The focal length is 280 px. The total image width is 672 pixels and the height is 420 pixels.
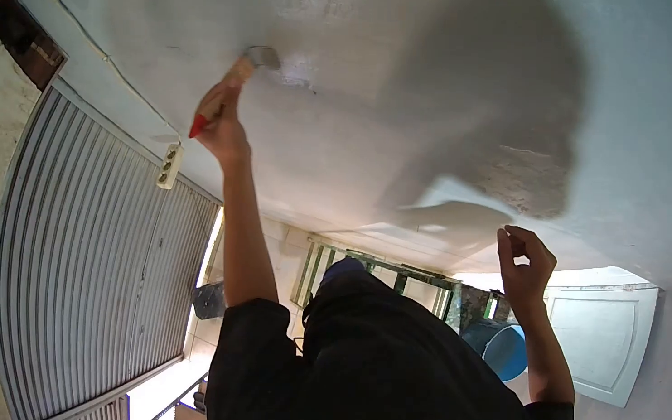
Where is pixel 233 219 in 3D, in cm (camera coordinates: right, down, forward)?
(-15.0, 1.5, 39.1)

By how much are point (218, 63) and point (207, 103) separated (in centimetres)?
9.0

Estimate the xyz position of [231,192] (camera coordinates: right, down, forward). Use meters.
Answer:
(-0.153, -0.025, 0.387)

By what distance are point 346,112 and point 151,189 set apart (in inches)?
59.57

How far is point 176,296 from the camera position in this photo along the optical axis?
6.539 ft

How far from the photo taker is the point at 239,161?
384 mm

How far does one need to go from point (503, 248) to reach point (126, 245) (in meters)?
1.771

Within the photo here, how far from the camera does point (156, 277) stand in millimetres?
1663

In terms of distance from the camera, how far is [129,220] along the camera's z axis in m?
1.289

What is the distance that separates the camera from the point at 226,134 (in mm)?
365

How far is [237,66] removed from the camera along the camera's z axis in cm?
34.8

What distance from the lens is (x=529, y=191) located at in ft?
1.623

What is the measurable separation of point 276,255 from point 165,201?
1.084m

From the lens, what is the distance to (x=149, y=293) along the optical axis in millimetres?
1604

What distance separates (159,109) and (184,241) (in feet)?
5.132

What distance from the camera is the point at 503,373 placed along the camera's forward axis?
439mm

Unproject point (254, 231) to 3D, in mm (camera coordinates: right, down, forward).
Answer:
(-125, 33, 415)

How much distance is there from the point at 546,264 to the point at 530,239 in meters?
0.044
